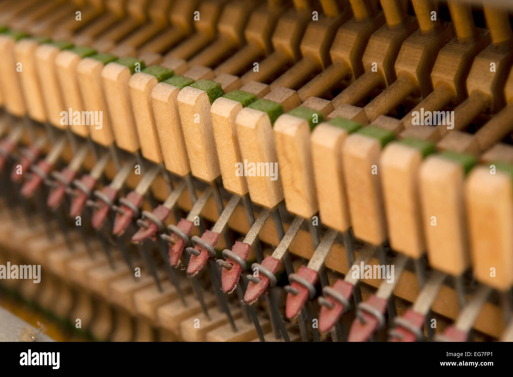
The physical width of the light wood block at <446, 214> comes out to 1.0 cm.
The longest measurement of the light wood block at <446, 214> is around 2.9 cm.
Of the two, the green felt strip at <420, 146> and the thin metal rod at <259, 259>, the one nearest the camera is the green felt strip.
